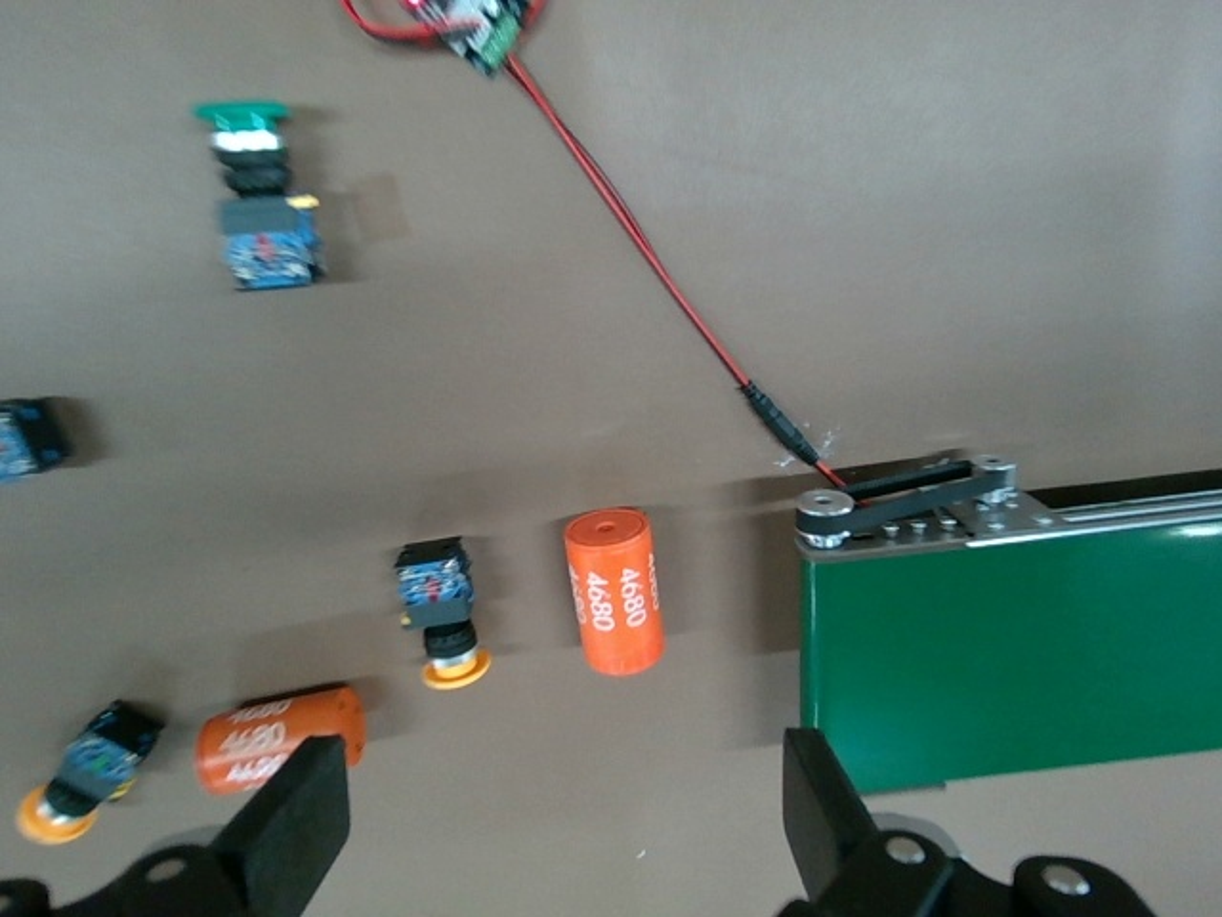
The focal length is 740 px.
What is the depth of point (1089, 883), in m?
0.093
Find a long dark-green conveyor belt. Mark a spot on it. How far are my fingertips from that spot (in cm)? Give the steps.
Where the fingertips would meet: at (570, 746), depth ≈ 16.4 cm
Long dark-green conveyor belt: at (1012, 652), depth ≈ 38.3 cm
Ahead = object depth − fingertip depth = 38.3 − 16.4 = 21.9 cm
Right of the fingertips ≈ 21.7 cm
Down from the fingertips ≈ 3.4 cm
Total distance = √(ahead² + right² + down²) = √(21.9² + 21.7² + 3.4²) = 31.0 cm
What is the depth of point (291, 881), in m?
0.123
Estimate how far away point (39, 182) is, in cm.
33.5
